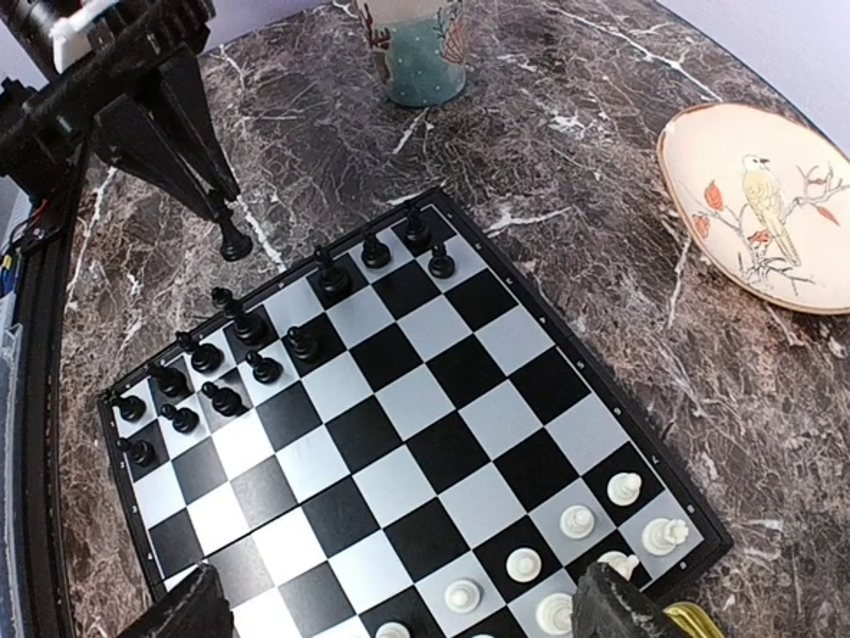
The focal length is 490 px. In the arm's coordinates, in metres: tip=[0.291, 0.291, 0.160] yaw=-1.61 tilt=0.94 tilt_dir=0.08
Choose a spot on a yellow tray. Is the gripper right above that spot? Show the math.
Yellow tray: pixel (698, 624)
Where the gripper would land: (449, 590)
Error right in the picture ≈ 0.123 m
Error up in the picture ≈ -0.032 m
Picture right, in the arm's axes = (cos(yaw), sin(yaw)) = (cos(-1.61), sin(-1.61)) = (-0.039, -0.999)
Picture up, in the arm's axes = (-sin(yaw), cos(yaw)) = (0.999, -0.039)
Move = error right × picture right + error up × picture up = 0.123 × (-0.039, -0.999) + (-0.032) × (0.999, -0.039) = (-0.037, -0.122) m
New position = tip + move = (0.291, 0.291) + (-0.037, -0.122) = (0.254, 0.169) m
Distance to move = √((-0.037)² + (-0.122)²) = 0.127 m
Lined up (within 0.02 m)? 0.127 ≥ 0.02, so no
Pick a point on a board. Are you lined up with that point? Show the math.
Board: pixel (382, 474)
Where the gripper would land: (449, 590)
Error right in the picture ≈ -0.032 m
Error up in the picture ≈ 0.059 m
Picture right, in the arm's axes = (cos(yaw), sin(yaw)) = (cos(-1.61), sin(-1.61)) = (-0.039, -0.999)
Picture up, in the arm's axes = (-sin(yaw), cos(yaw)) = (0.999, -0.039)
Move = error right × picture right + error up × picture up = -0.032 × (-0.039, -0.999) + 0.059 × (0.999, -0.039) = (0.060, 0.030) m
New position = tip + move = (0.291, 0.291) + (0.060, 0.030) = (0.351, 0.321) m
Distance to move = √(0.060² + 0.030²) = 0.067 m
Lined up (within 0.02 m)? 0.067 ≥ 0.02, so no
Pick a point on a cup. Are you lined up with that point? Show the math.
Cup: pixel (415, 36)
Where the gripper would land: (449, 590)
Error right in the picture ≈ 0.001 m
Error up in the picture ≈ 0.360 m
Picture right, in the arm's axes = (cos(yaw), sin(yaw)) = (cos(-1.61), sin(-1.61)) = (-0.039, -0.999)
Picture up, in the arm's axes = (-sin(yaw), cos(yaw)) = (0.999, -0.039)
Move = error right × picture right + error up × picture up = 0.001 × (-0.039, -0.999) + 0.360 × (0.999, -0.039) = (0.360, -0.015) m
New position = tip + move = (0.291, 0.291) + (0.360, -0.015) = (0.651, 0.276) m
Distance to move = √(0.360² + (-0.015)²) = 0.360 m
Lined up (within 0.02 m)? 0.360 ≥ 0.02, so no
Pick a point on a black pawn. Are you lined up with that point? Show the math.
Black pawn: pixel (185, 420)
Where the gripper would land: (449, 590)
Error right in the picture ≈ -0.150 m
Error up in the picture ≈ 0.090 m
Picture right, in the arm's axes = (cos(yaw), sin(yaw)) = (cos(-1.61), sin(-1.61)) = (-0.039, -0.999)
Picture up, in the arm's axes = (-sin(yaw), cos(yaw)) = (0.999, -0.039)
Move = error right × picture right + error up × picture up = -0.150 × (-0.039, -0.999) + 0.090 × (0.999, -0.039) = (0.096, 0.146) m
New position = tip + move = (0.291, 0.291) + (0.096, 0.146) = (0.387, 0.437) m
Distance to move = √(0.096² + 0.146²) = 0.175 m
Lined up (within 0.02 m)? 0.175 ≥ 0.02, so no
